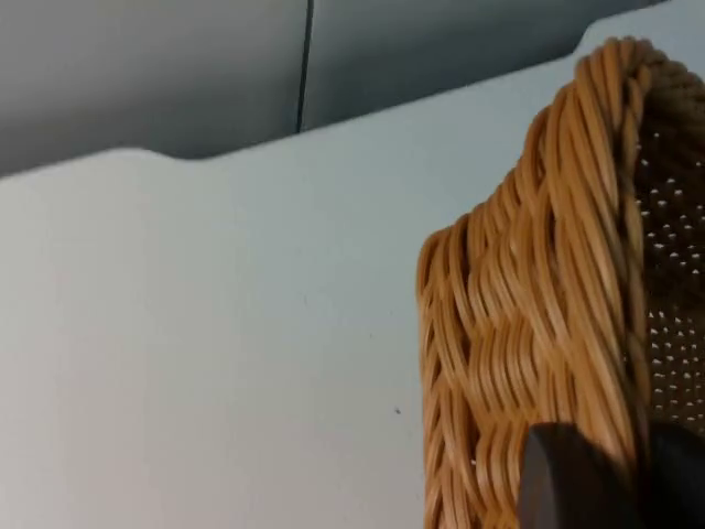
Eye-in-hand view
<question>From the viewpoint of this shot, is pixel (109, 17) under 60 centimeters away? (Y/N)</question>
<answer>Y.</answer>
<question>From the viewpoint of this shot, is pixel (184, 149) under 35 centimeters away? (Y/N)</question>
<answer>N.</answer>
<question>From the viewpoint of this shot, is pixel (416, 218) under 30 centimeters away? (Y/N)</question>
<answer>N.</answer>
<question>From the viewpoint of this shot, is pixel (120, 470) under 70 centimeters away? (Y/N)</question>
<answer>Y.</answer>
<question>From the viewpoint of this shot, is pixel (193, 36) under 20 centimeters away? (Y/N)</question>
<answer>N.</answer>
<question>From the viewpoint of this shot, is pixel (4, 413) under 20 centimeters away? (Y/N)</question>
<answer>N.</answer>
